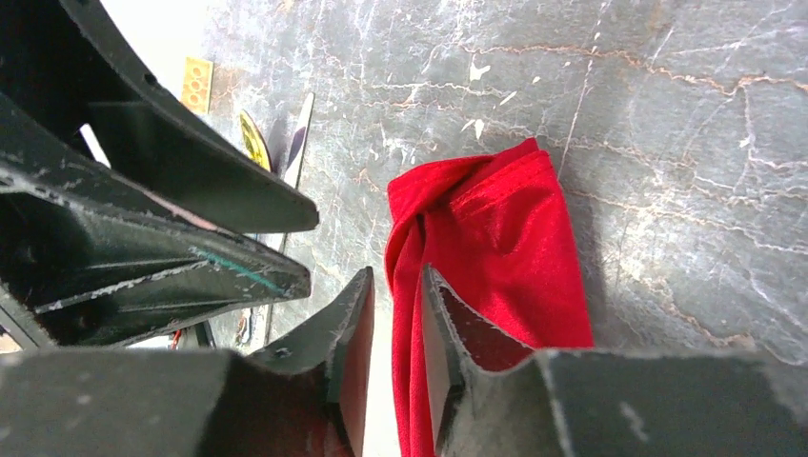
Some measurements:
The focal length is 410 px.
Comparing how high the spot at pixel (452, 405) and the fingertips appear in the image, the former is lower.
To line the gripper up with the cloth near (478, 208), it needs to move 0.030 metres right.
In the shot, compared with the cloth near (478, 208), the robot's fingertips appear lower.
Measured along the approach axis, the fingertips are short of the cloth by 0.021 metres.
